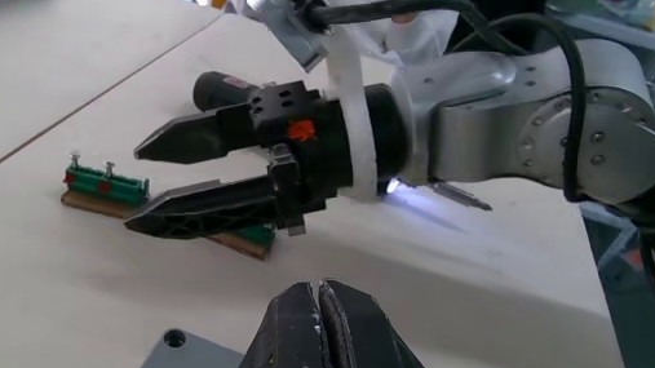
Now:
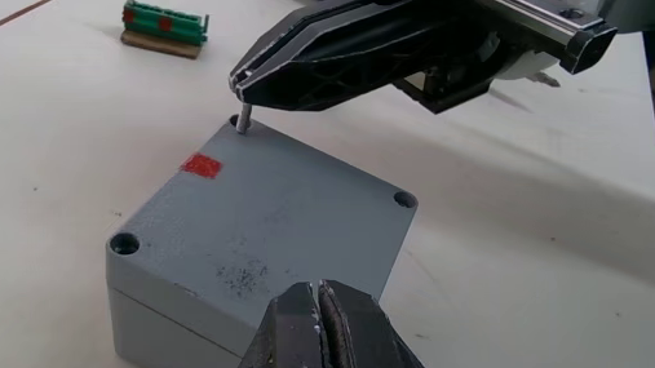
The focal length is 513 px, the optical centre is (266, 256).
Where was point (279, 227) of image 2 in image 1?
out of view
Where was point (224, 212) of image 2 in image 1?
out of view
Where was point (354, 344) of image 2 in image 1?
on the gripper
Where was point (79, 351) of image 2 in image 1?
out of view
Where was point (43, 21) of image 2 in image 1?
out of view
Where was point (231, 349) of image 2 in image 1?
out of view
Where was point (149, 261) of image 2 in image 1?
out of view
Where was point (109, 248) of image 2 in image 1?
out of view
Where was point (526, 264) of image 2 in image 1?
out of view
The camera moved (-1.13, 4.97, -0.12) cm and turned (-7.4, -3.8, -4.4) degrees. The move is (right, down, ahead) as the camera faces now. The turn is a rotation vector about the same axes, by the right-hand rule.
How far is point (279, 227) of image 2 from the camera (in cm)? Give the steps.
In image 1: out of view, so can't triangulate
Depth by eye ≈ 15.0 cm
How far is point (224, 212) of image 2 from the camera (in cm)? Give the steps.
In image 1: out of view, so can't triangulate
Depth by eye ≈ 14.9 cm
